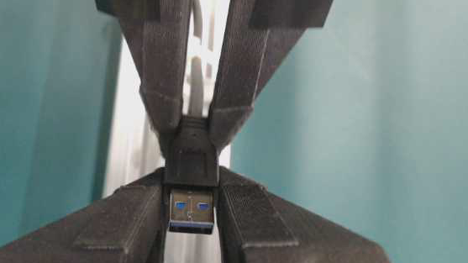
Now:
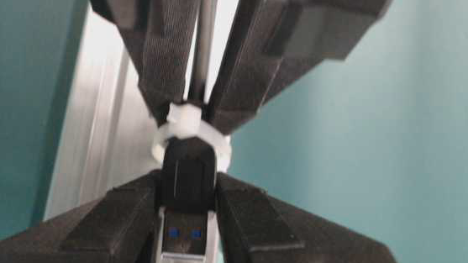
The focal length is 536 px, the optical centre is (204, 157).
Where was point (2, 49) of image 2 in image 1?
[41, 194]
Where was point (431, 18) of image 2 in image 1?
[394, 126]
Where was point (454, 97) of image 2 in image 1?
[417, 197]
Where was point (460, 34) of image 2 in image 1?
[420, 139]
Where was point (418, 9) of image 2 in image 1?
[382, 120]
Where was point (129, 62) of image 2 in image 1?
hidden
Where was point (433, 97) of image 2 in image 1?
[399, 199]
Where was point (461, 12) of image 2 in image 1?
[420, 118]
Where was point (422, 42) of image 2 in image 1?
[386, 150]
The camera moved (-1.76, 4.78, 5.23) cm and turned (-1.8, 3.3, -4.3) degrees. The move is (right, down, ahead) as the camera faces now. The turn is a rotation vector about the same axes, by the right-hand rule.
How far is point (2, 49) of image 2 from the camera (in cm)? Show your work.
Match in image 1: (41, 194)
Lens distortion: small
With the camera's turn undone = (41, 194) rotated by (1.8, -3.3, 4.3) degrees = (5, 164)
Disparity in y = 164 - 49 = 115 px
Pixels from centre = 164 - 157 = 7 px
Depth = (focal length × move down - pixels from centre × move ahead) / disparity = (536 × 4.78 - 7 × 5.23) / 115 = (2562.08 - 36.61) / 115 = 2525.47 / 115 = 22.0 cm
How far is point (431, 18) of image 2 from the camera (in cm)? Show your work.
Match in image 1: (394, 126)
Lens distortion: small
With the camera's turn undone = (394, 126) rotated by (1.8, -3.3, 4.3) degrees = (363, 123)
Disparity in y = 123 - 18 = 105 px
Pixels from centre = 123 - 157 = -34 px
Depth = (focal length × move down - pixels from centre × move ahead) / disparity = (536 × 4.78 - (-34) × 5.23) / 105 = (2562.08 - (-177.82)) / 105 = 2739.9 / 105 = 26.1 cm
